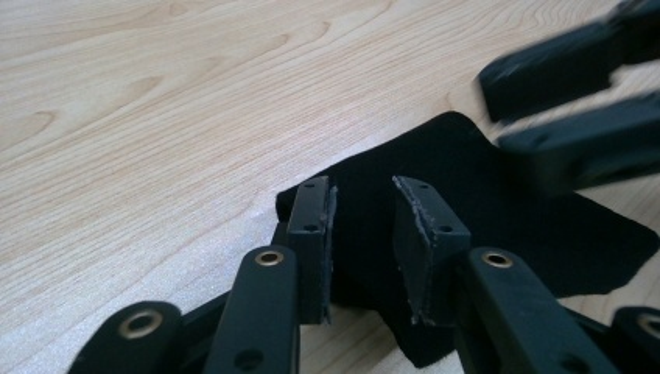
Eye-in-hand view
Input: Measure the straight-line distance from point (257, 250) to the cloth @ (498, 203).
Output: The Euclidean distance from point (257, 250) to the cloth @ (498, 203) measures 0.105 meters.
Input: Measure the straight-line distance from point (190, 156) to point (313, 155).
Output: The Euclidean distance from point (190, 156) to point (313, 155) measures 0.056 meters.
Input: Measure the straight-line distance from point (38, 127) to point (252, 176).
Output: The Euclidean distance from point (38, 127) to point (252, 176) measures 0.100 meters.
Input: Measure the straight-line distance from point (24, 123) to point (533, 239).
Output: The Euclidean distance from point (24, 123) to point (533, 239) measures 0.220 meters.
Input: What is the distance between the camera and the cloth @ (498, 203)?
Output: The picture puts the cloth @ (498, 203) at a depth of 0.136 meters.
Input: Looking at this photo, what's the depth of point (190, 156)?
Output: The distance between the camera and point (190, 156) comes out to 0.154 meters.
